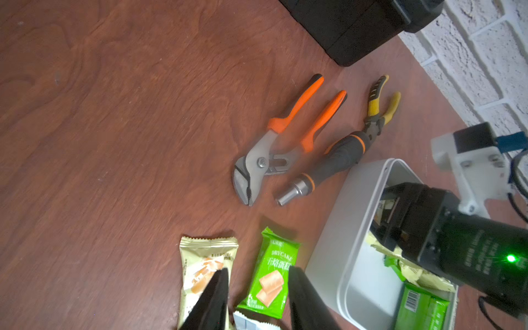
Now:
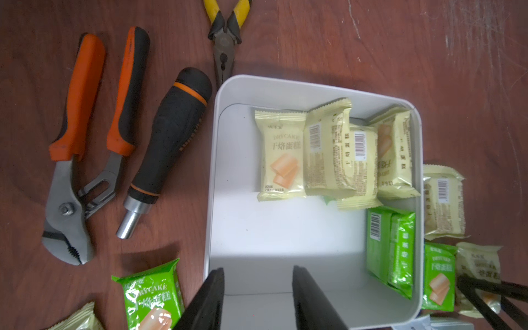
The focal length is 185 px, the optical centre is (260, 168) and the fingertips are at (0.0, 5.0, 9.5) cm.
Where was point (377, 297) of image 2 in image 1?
out of view
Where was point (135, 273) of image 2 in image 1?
[278, 236]
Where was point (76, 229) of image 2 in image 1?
[258, 179]
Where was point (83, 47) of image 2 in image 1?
[318, 81]
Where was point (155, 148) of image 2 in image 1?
[331, 162]
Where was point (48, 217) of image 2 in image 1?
[247, 159]
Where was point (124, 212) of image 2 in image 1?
[286, 187]
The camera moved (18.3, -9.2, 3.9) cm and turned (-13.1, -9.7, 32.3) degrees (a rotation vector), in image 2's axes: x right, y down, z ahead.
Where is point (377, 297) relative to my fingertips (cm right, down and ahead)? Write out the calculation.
In image 1: out of view, so can't triangulate
Depth by eye ≈ 18.3 cm
Right of the camera ≈ 11.6 cm
Down from the camera ≈ 12.0 cm
Offset = (right, down, depth) - fingertips = (11.6, 12.0, 18.3) - (0.0, 5.0, 9.5) = (11.6, 7.0, 8.8) cm
Is that point where the fingertips would close? no
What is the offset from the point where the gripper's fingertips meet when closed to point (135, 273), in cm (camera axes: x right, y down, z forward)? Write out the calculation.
In image 1: (278, 236)
Lens distortion: small
With the camera's turn undone = (278, 236) rotated by (13.1, 9.7, -32.3) degrees = (330, 167)
Disparity in x = 330 - 135 = 195 px
Pixels from centre = 330 - 260 = 70 px
Depth = (focal length × move right - pixels from centre × move ahead) / disparity = (185 × 18.3 - 70 × 3.9) / 195 = (3385.5 - 273) / 195 = 3112.5 / 195 = 16.0 cm
Right of the camera ≈ -10.9 cm
Down from the camera ≈ 8.5 cm
Offset = (right, down, depth) - fingertips = (-10.9, 8.5, 16.0) - (0.0, 5.0, 9.5) = (-10.9, 3.5, 6.5) cm
Is that point where the fingertips would close? no
